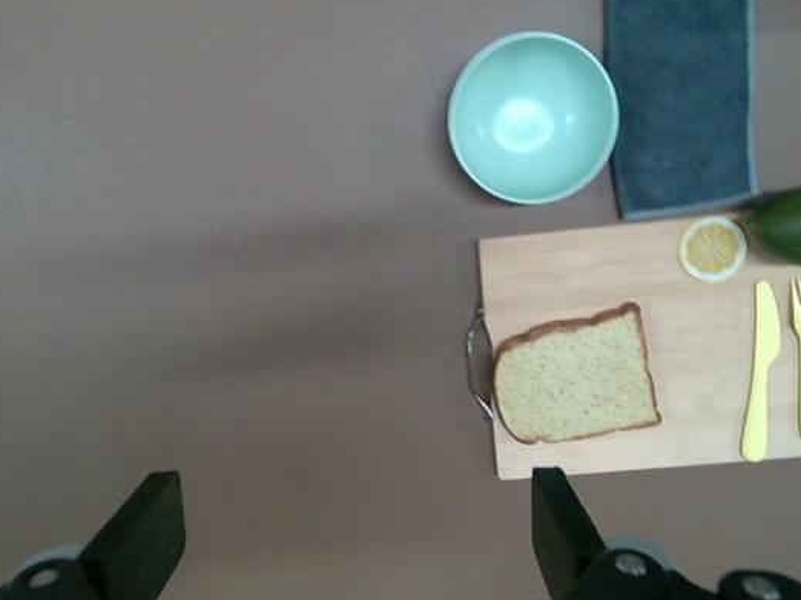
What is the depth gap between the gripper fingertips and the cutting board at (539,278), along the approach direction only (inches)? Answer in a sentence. In the pointing direction, the distance still to close between the jaws and the cutting board at (539,278) is 14.8 in.
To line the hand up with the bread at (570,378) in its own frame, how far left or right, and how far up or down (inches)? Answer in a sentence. To line the gripper up with the bread at (570,378) in its own frame, it should move 6.8 in to the right and 3.6 in down.
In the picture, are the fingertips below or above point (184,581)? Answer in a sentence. In the picture, the fingertips are above point (184,581).
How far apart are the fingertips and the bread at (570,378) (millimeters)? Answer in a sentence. Right now, the bread at (570,378) is 425 mm from the gripper tips.
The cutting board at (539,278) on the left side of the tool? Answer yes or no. No.
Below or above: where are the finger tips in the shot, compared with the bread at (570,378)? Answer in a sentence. The finger tips appear below the bread at (570,378) in the shot.
